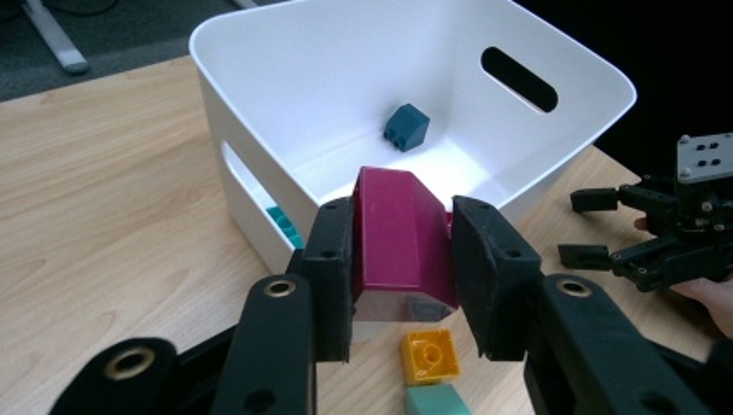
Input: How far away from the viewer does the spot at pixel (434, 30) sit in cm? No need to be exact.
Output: approx. 34 cm
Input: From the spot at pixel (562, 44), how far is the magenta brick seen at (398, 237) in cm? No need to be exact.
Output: approx. 28 cm
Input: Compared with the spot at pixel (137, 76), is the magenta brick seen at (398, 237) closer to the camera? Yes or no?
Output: yes
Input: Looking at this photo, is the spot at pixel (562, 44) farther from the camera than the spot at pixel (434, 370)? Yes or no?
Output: yes
